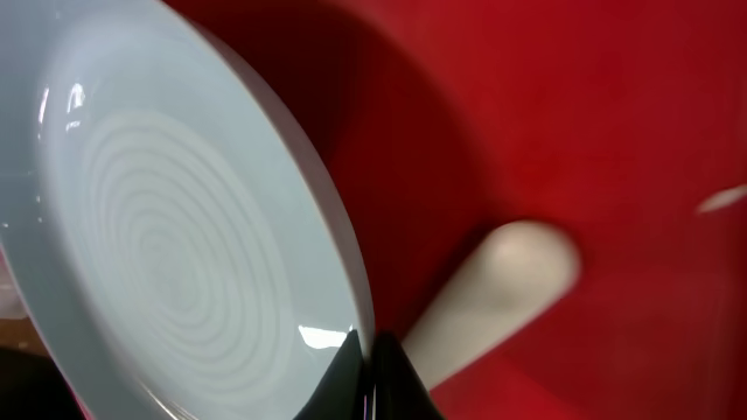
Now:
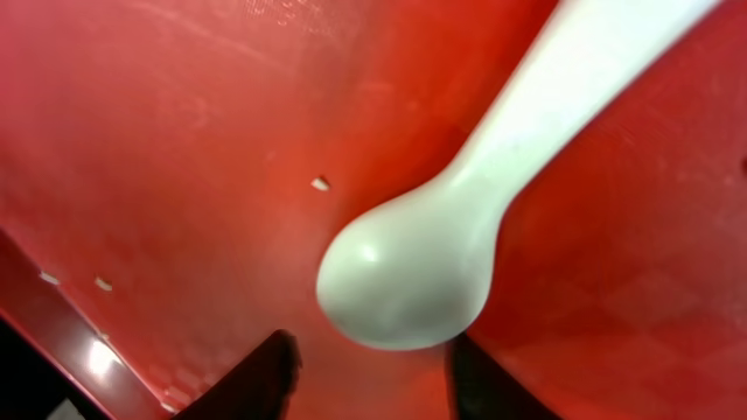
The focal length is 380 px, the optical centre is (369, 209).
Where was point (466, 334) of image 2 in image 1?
on the gripper
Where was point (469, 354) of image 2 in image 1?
on the gripper
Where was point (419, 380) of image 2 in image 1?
out of view
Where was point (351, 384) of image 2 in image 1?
out of view
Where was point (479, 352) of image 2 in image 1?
on the gripper
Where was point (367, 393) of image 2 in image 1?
out of view
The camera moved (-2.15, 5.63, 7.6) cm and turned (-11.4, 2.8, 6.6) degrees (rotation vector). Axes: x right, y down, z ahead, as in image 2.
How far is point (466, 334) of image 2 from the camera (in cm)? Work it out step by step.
Match in image 1: it moves with the camera, so can't triangulate
Estimated depth ≈ 8.9 cm
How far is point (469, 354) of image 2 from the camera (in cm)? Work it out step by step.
Match in image 1: it moves with the camera, so can't triangulate
Estimated depth ≈ 7.9 cm
